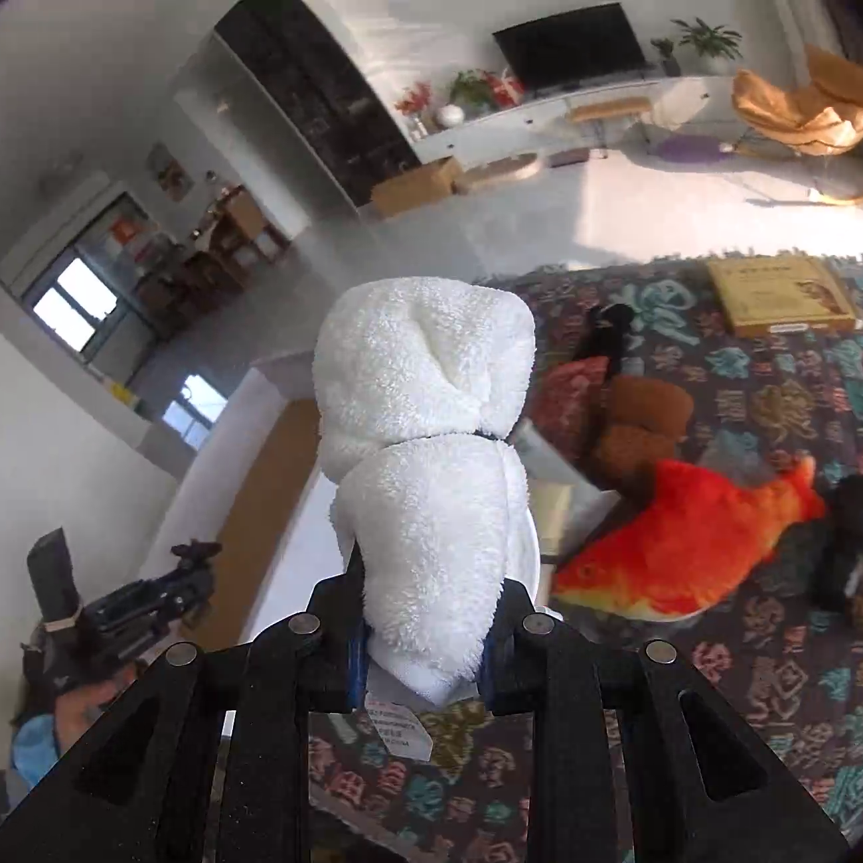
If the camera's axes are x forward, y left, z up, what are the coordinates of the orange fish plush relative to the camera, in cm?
(23.9, -20.8, -6.8)
